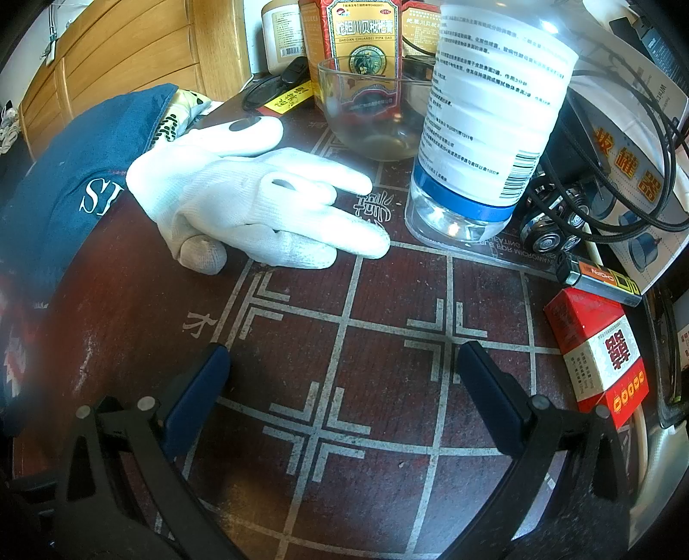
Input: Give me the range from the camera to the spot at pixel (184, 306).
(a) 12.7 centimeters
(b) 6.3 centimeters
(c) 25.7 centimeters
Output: a
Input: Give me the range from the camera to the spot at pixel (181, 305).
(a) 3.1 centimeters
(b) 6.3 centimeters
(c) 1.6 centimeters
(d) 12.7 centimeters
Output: d
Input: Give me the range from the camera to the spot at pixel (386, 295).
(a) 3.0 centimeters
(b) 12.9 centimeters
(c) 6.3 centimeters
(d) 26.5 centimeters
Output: b
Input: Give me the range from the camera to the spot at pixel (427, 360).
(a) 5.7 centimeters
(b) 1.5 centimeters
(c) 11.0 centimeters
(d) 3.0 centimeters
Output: c
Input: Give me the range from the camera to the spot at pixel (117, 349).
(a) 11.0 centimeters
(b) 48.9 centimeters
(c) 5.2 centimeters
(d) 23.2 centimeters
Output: a
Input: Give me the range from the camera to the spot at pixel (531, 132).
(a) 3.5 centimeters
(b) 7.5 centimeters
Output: b
